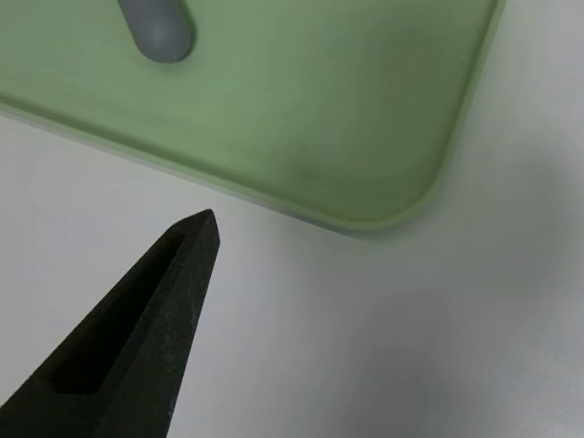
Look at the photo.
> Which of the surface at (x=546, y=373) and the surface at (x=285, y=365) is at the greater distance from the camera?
the surface at (x=285, y=365)
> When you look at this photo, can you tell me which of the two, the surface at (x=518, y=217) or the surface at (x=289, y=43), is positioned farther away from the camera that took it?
the surface at (x=289, y=43)
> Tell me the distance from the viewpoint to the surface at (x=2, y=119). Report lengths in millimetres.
~292 millimeters
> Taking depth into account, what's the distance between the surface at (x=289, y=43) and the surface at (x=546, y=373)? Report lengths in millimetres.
~171 millimeters
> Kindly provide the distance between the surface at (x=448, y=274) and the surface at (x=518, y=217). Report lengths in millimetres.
~35 millimeters
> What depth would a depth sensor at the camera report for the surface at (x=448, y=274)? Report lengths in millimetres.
~210 millimeters
